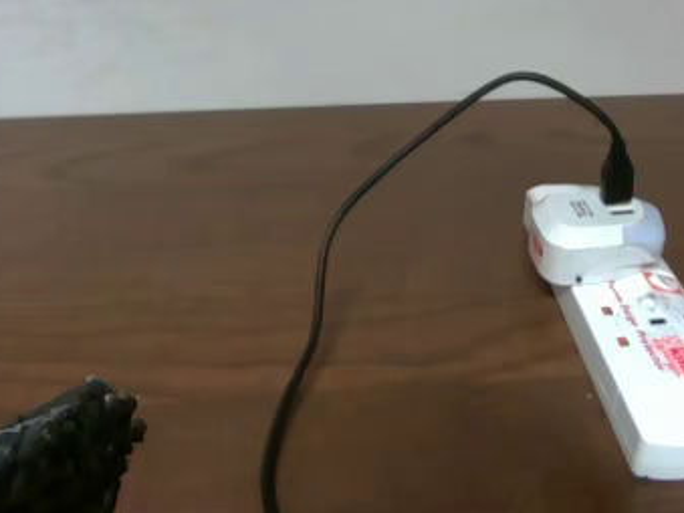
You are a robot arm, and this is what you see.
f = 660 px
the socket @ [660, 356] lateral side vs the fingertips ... right
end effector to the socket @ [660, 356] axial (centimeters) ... 17.4
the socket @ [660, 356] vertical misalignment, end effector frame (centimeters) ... 12.2 down
